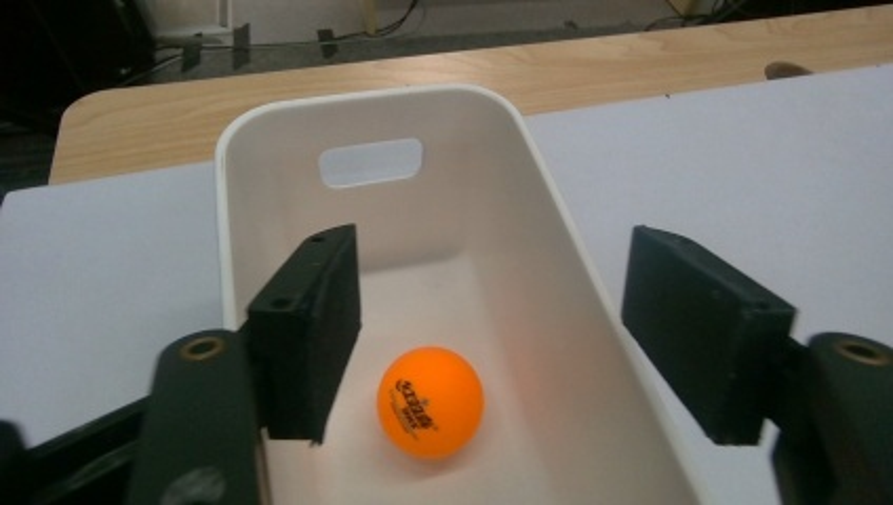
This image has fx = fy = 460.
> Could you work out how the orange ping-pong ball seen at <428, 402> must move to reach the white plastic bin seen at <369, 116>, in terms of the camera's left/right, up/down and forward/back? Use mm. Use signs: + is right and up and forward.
-21, 104, -5
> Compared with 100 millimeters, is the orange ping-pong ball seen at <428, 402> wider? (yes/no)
No.
